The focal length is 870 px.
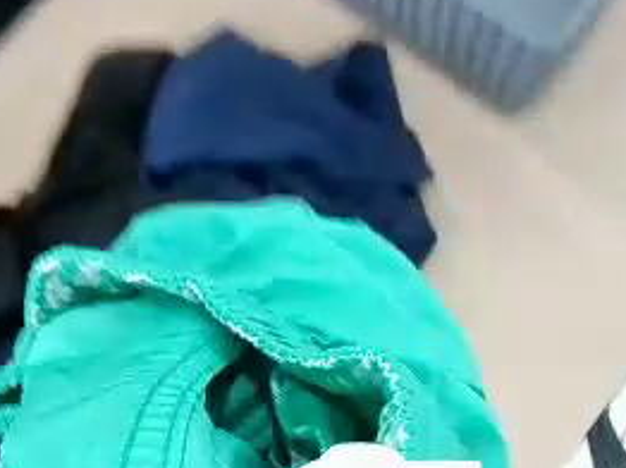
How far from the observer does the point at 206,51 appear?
649 mm

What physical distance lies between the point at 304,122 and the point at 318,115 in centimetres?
2.1

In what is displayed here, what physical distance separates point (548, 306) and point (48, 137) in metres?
0.437

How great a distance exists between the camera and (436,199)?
0.692m

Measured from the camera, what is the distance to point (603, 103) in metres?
0.714

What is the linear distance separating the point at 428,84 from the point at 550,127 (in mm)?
108

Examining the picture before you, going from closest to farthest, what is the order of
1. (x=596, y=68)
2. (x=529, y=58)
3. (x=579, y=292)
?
(x=529, y=58) < (x=579, y=292) < (x=596, y=68)

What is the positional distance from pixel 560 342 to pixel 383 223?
180 millimetres

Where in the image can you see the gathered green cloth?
[225,407]

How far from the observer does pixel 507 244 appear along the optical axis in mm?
681

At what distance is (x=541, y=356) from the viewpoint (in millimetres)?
656

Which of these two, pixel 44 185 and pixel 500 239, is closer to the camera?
pixel 44 185

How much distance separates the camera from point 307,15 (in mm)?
743

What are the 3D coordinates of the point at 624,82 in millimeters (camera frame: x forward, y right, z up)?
(719, 274, 133)

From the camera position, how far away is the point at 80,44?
2.432 feet

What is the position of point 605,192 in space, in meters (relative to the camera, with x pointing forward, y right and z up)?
(0.692, 0.243, 0.037)

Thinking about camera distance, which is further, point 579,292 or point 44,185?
point 579,292

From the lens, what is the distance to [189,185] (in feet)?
1.937
